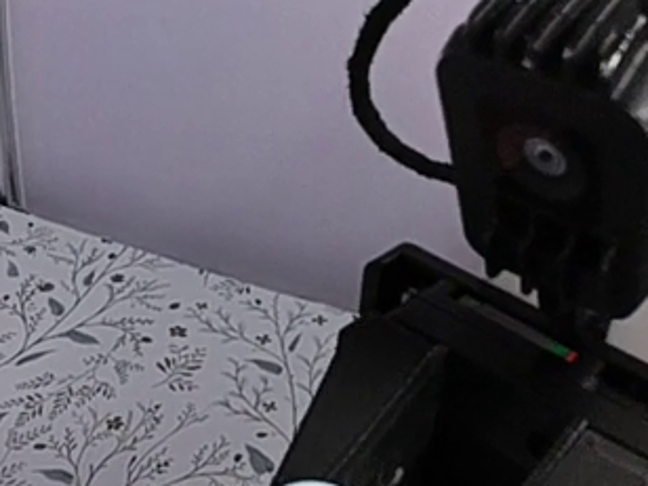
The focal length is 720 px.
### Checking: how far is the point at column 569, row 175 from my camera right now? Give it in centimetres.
10.3 centimetres

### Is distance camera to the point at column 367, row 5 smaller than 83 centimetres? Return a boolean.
True

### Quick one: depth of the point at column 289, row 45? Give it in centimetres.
65.4 centimetres

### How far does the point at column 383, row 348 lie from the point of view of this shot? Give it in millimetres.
149 millimetres

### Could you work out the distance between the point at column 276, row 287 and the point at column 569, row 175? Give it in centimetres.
70.1 centimetres

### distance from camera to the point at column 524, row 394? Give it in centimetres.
14.0 centimetres

